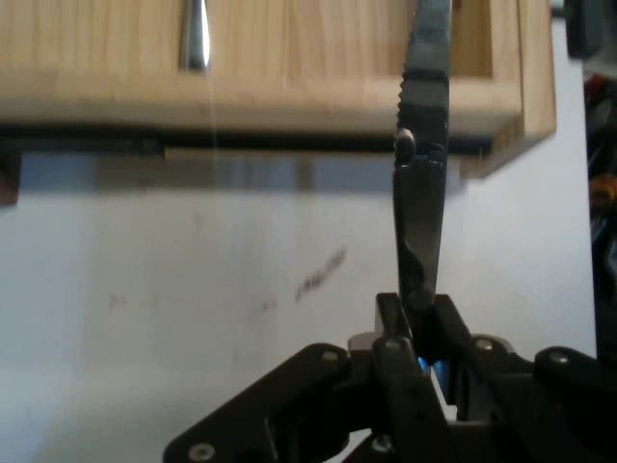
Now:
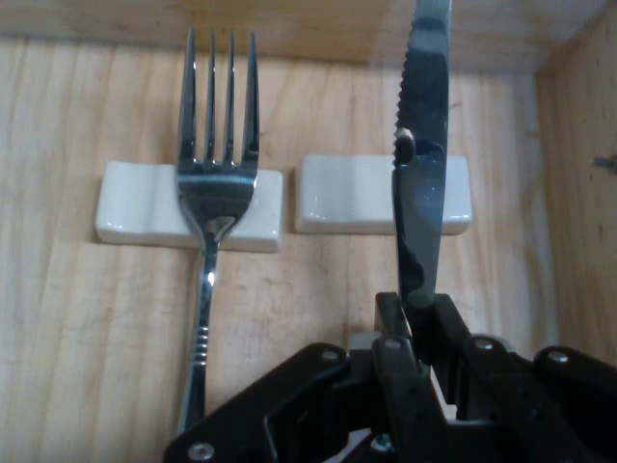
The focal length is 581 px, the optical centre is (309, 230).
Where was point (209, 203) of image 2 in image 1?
out of view
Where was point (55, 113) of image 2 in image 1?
out of view
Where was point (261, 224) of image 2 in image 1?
out of view
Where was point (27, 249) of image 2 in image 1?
out of view
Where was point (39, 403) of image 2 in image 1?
out of view
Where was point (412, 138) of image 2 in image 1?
moved
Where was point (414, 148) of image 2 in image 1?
moved
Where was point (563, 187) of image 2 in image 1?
out of view
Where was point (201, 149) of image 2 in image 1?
out of view
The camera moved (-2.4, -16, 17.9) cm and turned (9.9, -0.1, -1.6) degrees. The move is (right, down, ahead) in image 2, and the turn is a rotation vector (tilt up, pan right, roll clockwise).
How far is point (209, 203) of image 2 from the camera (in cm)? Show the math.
Match in image 1: out of view, so can't triangulate
Depth ≈ 23.3 cm
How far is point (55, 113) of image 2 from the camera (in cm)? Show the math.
Match in image 1: out of view, so can't triangulate
Depth ≈ 26.4 cm
